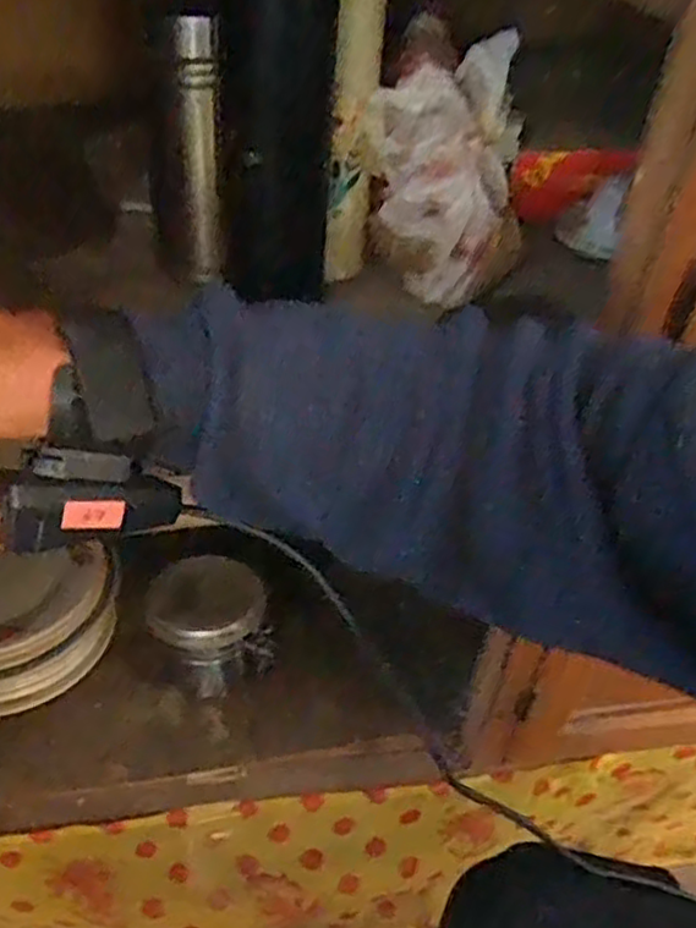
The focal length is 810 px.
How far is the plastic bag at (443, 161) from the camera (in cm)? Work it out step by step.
Edges: (437, 18), (437, 308)
Real span ≈ 18.2 cm
Span in pixels = 308 − 18 = 290 px
Distance from the camera = focal length × real span / span in pixels = 810 × 18.2 / 290 = 50.8 cm
